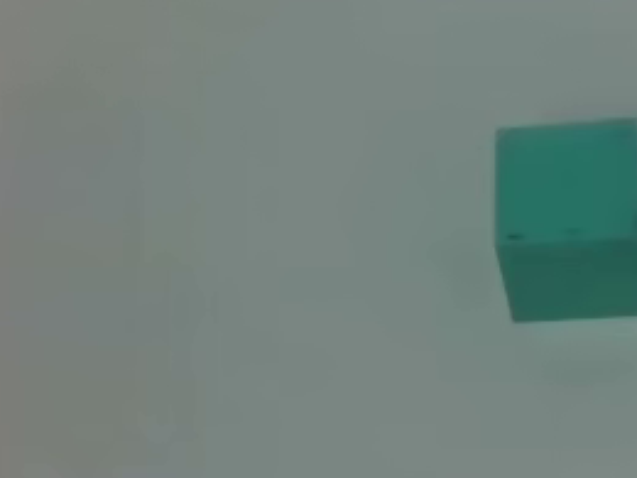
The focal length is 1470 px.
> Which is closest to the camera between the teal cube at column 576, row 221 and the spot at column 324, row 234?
the teal cube at column 576, row 221
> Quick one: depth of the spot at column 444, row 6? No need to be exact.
50cm
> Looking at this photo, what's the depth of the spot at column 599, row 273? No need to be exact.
39cm
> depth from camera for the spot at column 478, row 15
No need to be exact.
49cm
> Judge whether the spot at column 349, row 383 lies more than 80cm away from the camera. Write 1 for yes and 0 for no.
0
